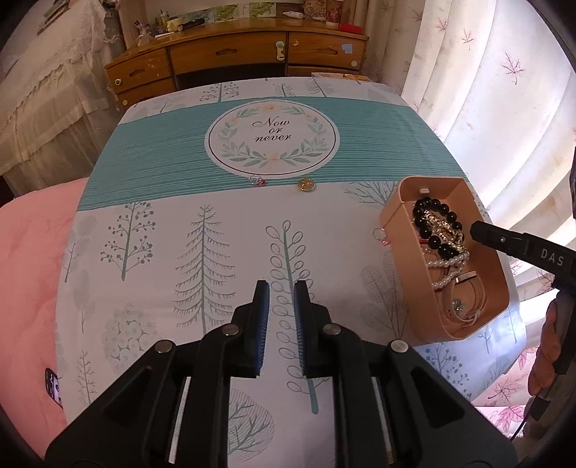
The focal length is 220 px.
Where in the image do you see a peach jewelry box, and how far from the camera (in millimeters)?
[403,259], 195 millimeters

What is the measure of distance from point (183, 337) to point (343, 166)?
27.3 cm

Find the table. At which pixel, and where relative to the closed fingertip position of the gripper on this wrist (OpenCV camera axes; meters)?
(230,230), offset (-0.053, -0.030, 0.097)

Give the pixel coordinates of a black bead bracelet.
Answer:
(432, 211)

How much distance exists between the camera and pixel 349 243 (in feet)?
0.72

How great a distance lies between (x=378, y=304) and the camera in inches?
7.45

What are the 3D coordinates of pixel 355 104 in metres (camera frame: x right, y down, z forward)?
(0.146, -0.239, 0.371)

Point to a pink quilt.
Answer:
[32, 270]

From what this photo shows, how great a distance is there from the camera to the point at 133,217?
23.4 cm

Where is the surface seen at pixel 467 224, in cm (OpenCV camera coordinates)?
(24.2, -0.3, 21.4)

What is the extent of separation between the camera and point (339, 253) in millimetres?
215

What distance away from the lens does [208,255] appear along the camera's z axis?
0.698ft

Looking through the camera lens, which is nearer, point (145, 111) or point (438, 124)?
point (145, 111)

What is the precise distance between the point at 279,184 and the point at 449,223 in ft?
0.75

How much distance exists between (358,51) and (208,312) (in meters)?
1.05

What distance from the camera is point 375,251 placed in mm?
217

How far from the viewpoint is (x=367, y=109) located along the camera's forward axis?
1.195ft

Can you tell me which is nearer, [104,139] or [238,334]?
[238,334]

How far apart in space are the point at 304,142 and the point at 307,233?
14.8cm

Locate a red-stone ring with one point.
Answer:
(256,180)

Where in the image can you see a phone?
(53, 387)

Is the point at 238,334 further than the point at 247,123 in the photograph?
No

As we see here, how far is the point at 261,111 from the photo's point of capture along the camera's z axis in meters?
0.34
